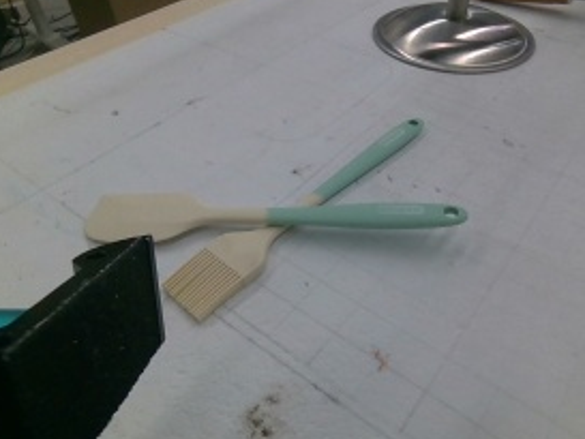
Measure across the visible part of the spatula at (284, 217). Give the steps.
Actual span: about 21.2 cm
Edge pixels: (88, 217), (466, 217)
Span in pixels = 466 - 88 = 378 px
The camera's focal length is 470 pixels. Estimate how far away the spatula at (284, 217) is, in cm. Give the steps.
Depth = focal length * actual span / span in pixels = 470 * 21.2 / 378 = 26.4 cm
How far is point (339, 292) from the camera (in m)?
0.232
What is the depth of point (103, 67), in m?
0.393
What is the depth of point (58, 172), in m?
0.296
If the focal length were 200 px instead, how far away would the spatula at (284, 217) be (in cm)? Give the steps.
Depth = focal length * actual span / span in pixels = 200 * 21.2 / 378 = 11.2 cm
